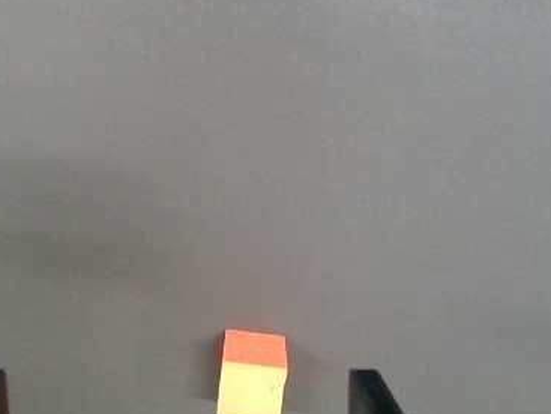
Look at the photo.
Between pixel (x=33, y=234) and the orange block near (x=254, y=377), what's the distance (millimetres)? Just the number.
256
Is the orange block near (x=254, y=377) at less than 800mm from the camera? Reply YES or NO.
YES
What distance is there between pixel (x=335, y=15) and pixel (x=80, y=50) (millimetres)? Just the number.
231
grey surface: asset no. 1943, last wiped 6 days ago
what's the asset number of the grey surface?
asset no. 1943
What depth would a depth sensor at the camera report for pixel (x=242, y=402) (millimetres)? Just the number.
550
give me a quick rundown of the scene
A wrist or gripper camera is looking at a mostly bare, plain grey surface. A small block with an orange face and a pale yellow face sits near the bottom edge, between two dark gripper fingers that are only partly visible.
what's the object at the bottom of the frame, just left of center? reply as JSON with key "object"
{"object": "block"}
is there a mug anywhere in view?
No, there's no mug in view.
